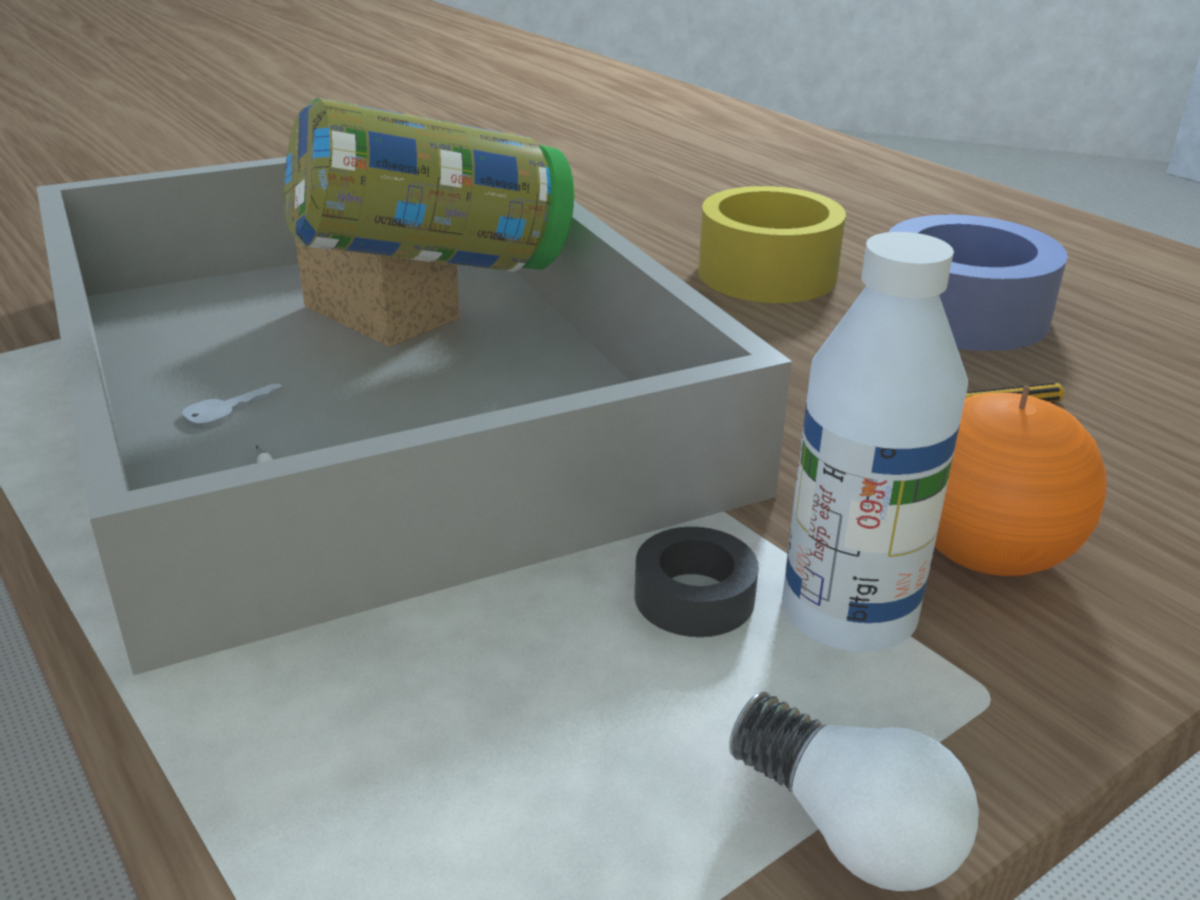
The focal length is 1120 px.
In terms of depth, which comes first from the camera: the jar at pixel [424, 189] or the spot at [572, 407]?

The spot at [572, 407]

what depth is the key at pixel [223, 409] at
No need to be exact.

Approx. 604mm

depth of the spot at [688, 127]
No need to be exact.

Approx. 1108mm

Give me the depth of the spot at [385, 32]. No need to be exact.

Approx. 1474mm

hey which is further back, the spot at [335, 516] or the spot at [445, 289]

The spot at [445, 289]

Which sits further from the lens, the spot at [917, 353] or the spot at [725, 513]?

The spot at [725, 513]

